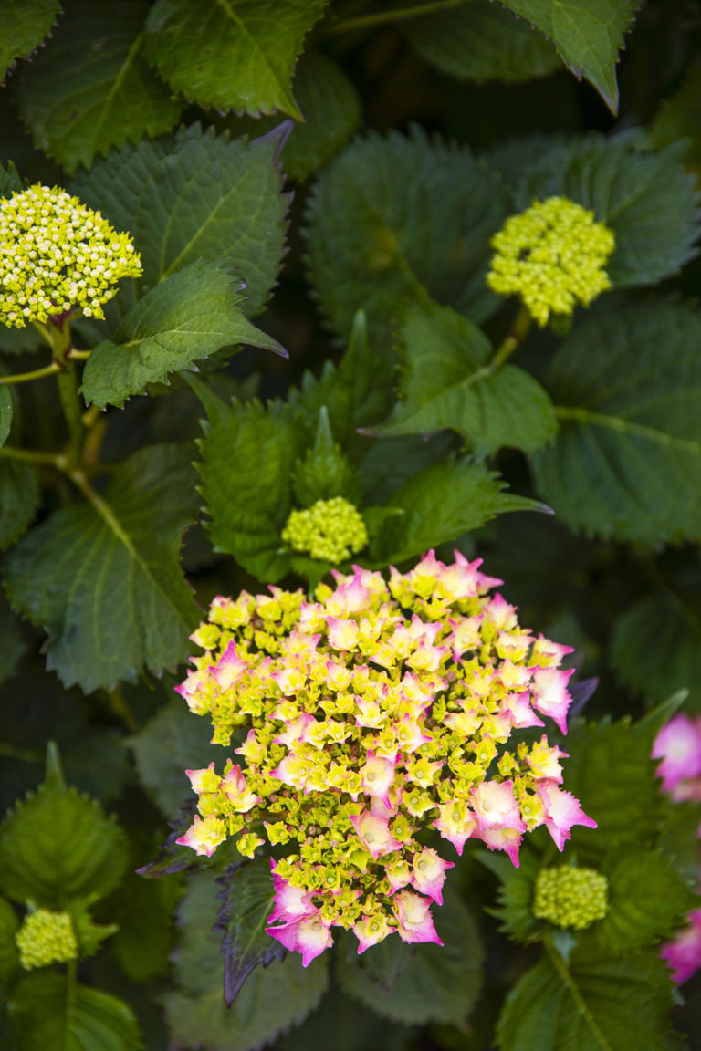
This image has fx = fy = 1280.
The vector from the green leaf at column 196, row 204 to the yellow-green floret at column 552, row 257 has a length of 13.5cm.
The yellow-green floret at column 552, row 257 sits 48.6cm from the camera.
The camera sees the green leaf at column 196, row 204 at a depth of 45.5cm.
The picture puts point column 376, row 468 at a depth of 50.9cm.
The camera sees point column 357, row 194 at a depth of 54.0cm.
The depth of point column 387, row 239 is 54.8cm.
